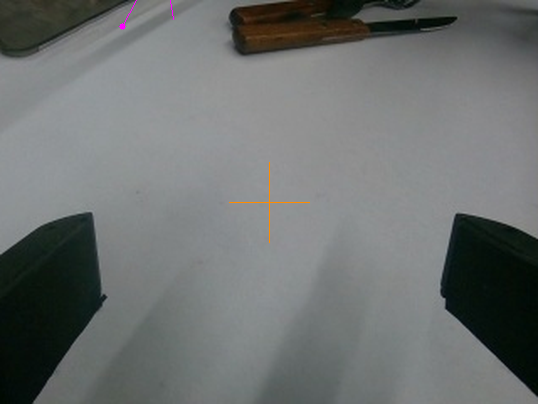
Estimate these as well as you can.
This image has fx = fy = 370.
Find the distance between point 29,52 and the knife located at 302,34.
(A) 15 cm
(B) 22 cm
(A)

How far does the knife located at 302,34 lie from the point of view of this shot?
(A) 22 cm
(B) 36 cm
(A)

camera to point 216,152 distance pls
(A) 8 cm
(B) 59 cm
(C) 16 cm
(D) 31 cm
(C)

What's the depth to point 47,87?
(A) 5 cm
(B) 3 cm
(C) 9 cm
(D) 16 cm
(D)

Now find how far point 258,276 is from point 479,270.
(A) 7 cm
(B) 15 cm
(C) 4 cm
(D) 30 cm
(A)

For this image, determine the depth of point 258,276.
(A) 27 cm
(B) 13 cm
(B)

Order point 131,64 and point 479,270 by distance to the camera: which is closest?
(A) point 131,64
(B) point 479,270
(B)

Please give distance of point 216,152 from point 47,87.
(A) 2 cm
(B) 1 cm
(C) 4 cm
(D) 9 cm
(D)

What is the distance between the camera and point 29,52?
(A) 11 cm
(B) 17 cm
(B)

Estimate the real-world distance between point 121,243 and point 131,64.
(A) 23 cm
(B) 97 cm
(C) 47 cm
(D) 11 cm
(D)

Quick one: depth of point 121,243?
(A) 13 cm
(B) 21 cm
(A)

